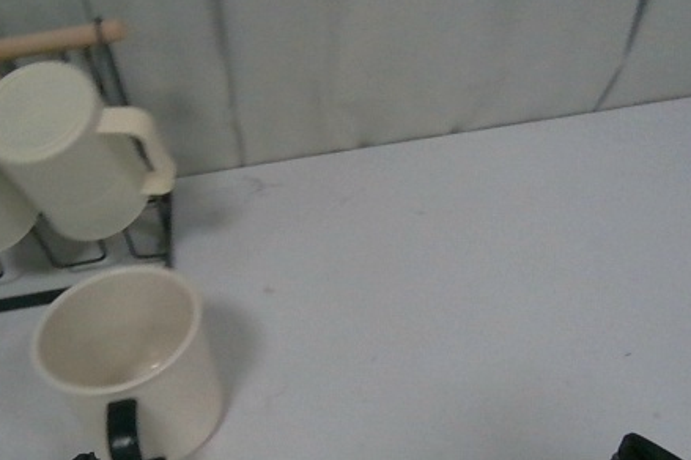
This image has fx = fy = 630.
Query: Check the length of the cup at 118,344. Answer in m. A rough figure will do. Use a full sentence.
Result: In the real world, the longest dimension of the cup at 118,344 is about 0.12 m.
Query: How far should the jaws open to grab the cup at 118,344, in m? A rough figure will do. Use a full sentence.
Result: Side to side, the width of the cup at 118,344 is about 0.08 m.
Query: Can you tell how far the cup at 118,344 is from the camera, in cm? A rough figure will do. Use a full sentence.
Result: Measured from the camera, the cup at 118,344 is 41 cm away.
